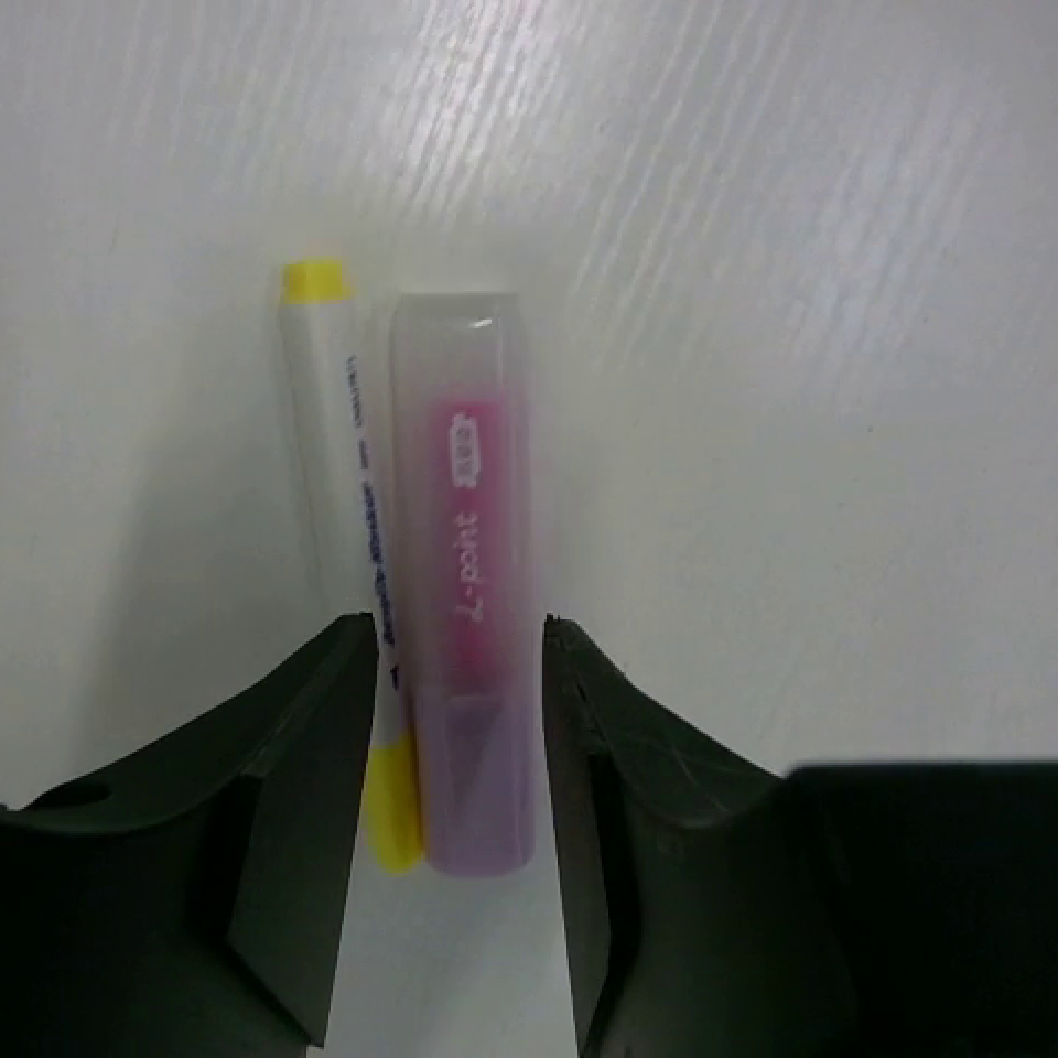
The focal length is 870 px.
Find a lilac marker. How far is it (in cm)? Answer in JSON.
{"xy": [455, 342], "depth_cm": 14.9}
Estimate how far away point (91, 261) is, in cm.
14.9
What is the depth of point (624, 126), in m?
0.15
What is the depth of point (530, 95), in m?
0.15
